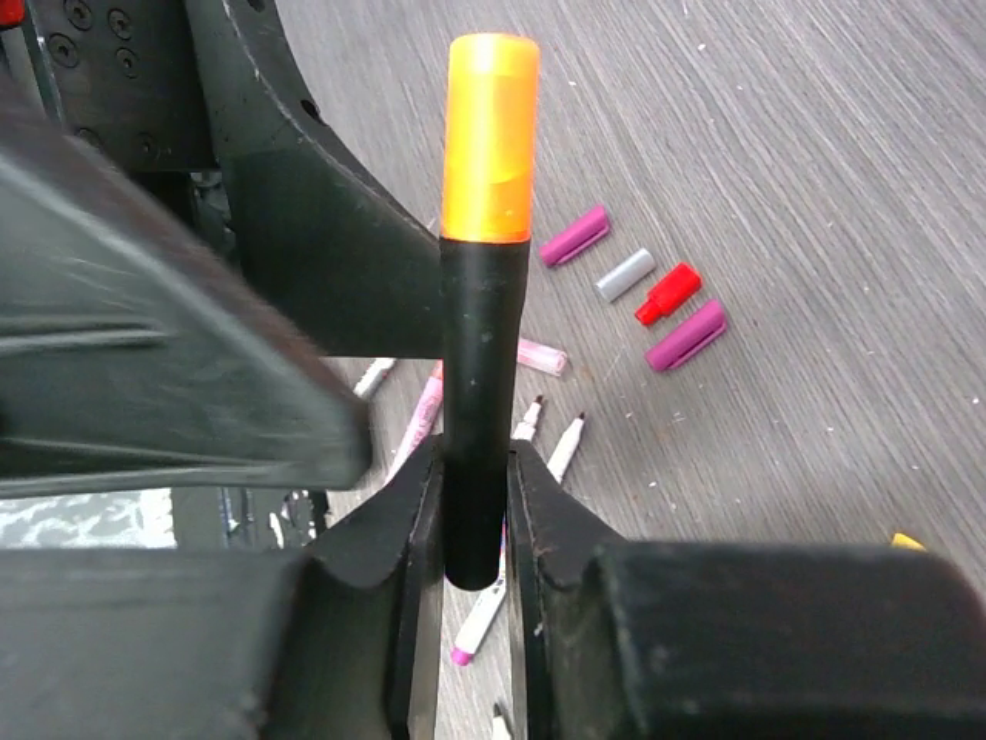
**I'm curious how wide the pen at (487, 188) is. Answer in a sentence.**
The physical width of the pen at (487, 188) comes out to 1.4 cm.

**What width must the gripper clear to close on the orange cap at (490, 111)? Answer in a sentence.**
The physical width of the orange cap at (490, 111) comes out to 1.5 cm.

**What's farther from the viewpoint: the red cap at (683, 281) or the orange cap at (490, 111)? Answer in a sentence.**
Given the red cap at (683, 281) and the orange cap at (490, 111), the farther one from the lens is the red cap.

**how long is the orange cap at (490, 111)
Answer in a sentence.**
The longest side of the orange cap at (490, 111) is approximately 3.2 cm.

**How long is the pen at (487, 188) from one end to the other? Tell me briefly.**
Physically, the pen at (487, 188) is about 10.6 cm in length.

